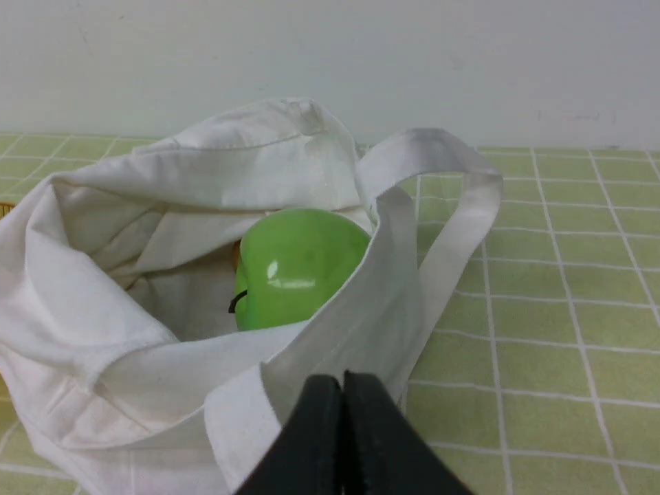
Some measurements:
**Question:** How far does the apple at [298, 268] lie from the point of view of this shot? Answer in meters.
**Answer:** 0.301 metres

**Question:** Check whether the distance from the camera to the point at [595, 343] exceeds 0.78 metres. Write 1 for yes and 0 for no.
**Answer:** 0

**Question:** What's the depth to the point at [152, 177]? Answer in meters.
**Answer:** 0.356 metres

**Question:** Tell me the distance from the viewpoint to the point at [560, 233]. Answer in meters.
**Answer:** 0.459 metres

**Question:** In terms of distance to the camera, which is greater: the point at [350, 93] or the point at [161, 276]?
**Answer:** the point at [350, 93]

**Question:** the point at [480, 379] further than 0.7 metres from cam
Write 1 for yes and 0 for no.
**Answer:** 0

